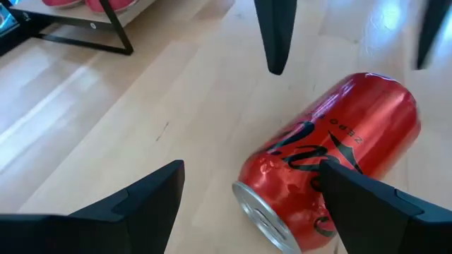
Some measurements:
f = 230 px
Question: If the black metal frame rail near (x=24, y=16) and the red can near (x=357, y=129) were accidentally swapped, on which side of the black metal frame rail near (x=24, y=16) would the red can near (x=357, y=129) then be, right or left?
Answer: Left

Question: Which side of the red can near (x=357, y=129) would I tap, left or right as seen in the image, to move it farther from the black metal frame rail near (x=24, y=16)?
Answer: Left

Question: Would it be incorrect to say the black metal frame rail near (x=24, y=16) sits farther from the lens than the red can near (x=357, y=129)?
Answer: No

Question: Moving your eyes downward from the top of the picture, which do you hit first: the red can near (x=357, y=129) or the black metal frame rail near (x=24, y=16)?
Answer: The black metal frame rail

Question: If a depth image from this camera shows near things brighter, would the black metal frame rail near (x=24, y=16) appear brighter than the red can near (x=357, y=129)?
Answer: No

